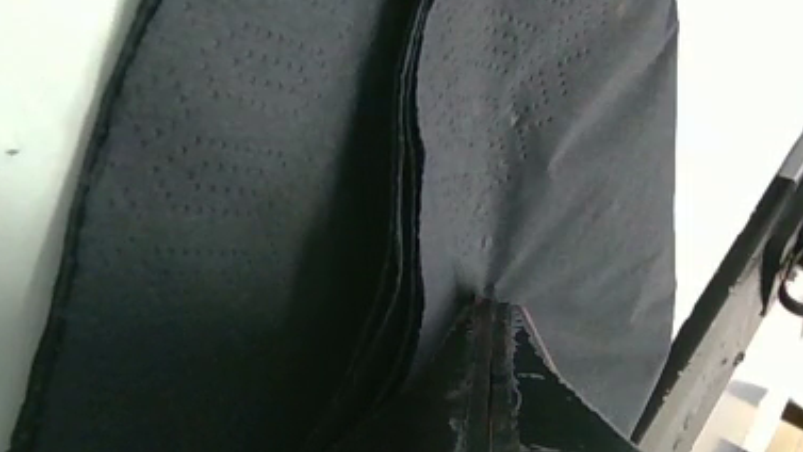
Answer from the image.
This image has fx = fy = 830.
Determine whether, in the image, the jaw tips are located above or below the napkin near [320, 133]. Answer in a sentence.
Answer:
In the image, the jaw tips are below the napkin near [320, 133].
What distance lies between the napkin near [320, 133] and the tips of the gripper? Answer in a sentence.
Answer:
I'd put it at 6.1 centimetres.
